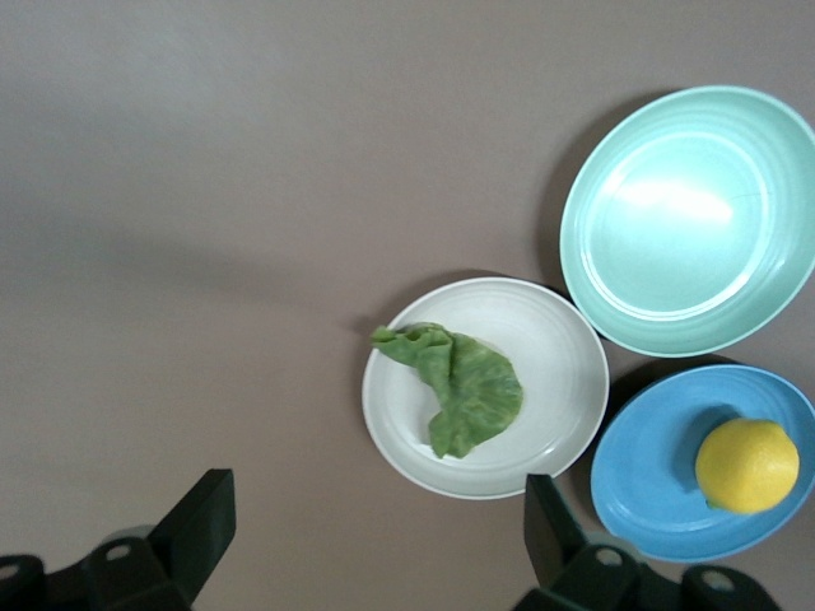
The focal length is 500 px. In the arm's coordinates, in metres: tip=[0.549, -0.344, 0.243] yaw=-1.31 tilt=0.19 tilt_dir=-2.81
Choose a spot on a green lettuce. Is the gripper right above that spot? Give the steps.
Green lettuce: at (474, 382)
Spot straight below the gripper: (393, 305)
Gap right in the picture ≈ 0.065 m
Gap up in the picture ≈ -0.064 m
Picture right, in the arm's axes = (cos(yaw), sin(yaw)) = (cos(-1.31), sin(-1.31)) = (0.258, -0.966)
Picture up, in the arm's axes = (-sin(yaw), cos(yaw)) = (0.966, 0.258)
Move = gap right * picture right + gap up * picture up = 0.065 * (0.258, -0.966) + (-0.064) * (0.966, 0.258) = (-0.045, -0.079) m
Goal = tip + move = (0.549, -0.344) + (-0.045, -0.079) = (0.504, -0.423) m
Distance to move = sqrt((-0.045)^2 + (-0.079)^2) = 0.091 m
Lined up (within 0.02 m)? 0.091 >= 0.02, so no
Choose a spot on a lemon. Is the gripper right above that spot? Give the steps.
Lemon: at (748, 461)
Spot straight below the gripper: (393, 305)
Gap right in the picture ≈ 0.276 m
Gap up in the picture ≈ -0.119 m
Picture right, in the arm's axes = (cos(yaw), sin(yaw)) = (cos(-1.31), sin(-1.31)) = (0.258, -0.966)
Picture up, in the arm's axes = (-sin(yaw), cos(yaw)) = (0.966, 0.258)
Move = gap right * picture right + gap up * picture up = 0.276 * (0.258, -0.966) + (-0.119) * (0.966, 0.258) = (-0.044, -0.297) m
Goal = tip + move = (0.549, -0.344) + (-0.044, -0.297) = (0.505, -0.641) m
Distance to move = sqrt((-0.044)^2 + (-0.297)^2) = 0.300 m
Lined up (within 0.02 m)? 0.300 >= 0.02, so no
